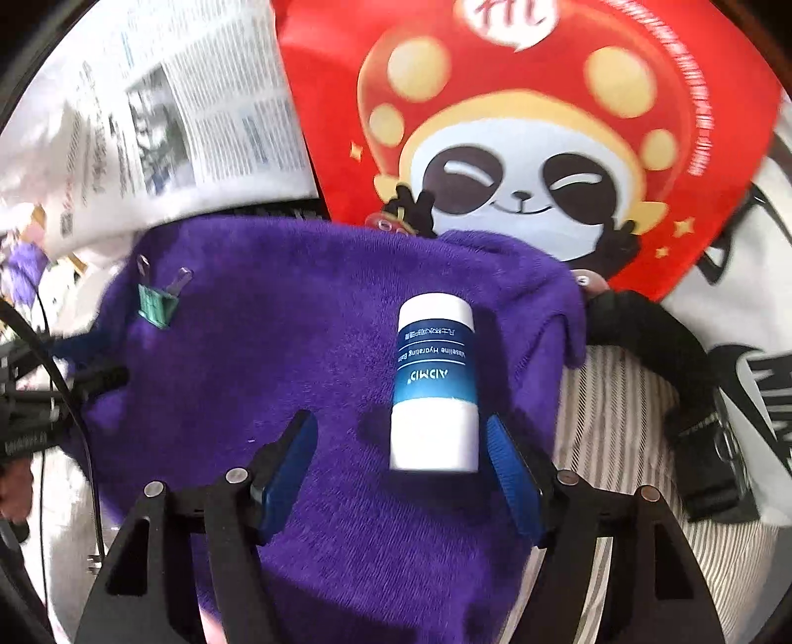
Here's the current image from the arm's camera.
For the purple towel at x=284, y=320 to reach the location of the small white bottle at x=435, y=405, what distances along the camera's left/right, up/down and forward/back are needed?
right 3.2 inches, down 1.4 inches and back 2.4 inches
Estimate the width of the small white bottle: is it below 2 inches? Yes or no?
yes
